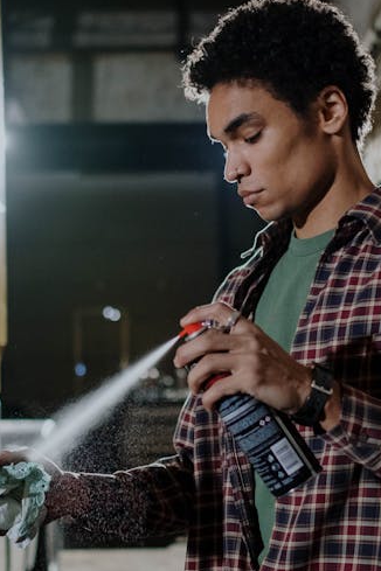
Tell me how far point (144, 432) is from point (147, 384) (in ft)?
3.85

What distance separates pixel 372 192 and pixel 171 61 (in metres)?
13.9

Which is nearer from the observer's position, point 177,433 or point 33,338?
point 177,433

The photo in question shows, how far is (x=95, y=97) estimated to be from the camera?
15448 millimetres

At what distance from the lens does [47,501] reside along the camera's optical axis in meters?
1.99

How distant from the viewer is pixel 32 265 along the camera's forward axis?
876 inches

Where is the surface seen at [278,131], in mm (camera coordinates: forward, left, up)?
(1927, -155, 270)

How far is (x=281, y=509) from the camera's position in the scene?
1.74 meters

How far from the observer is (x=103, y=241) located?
22.1 m

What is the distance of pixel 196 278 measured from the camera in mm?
22486

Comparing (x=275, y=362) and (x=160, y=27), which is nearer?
(x=275, y=362)

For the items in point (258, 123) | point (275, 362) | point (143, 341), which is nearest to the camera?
point (275, 362)

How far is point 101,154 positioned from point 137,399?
3.24m

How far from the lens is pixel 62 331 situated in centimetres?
2193

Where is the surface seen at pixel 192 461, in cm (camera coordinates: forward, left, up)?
(207, 0, -34)

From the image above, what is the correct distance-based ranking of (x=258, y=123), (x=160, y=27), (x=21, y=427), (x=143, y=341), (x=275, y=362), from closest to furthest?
1. (x=275, y=362)
2. (x=258, y=123)
3. (x=21, y=427)
4. (x=160, y=27)
5. (x=143, y=341)

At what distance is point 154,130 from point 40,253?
9.41 metres

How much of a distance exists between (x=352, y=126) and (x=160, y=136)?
449 inches

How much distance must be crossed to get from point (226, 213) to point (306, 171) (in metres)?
13.4

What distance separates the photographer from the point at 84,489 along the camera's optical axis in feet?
6.52

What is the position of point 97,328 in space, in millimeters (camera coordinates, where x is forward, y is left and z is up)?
(21549, 1850, -861)

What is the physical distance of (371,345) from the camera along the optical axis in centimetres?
175
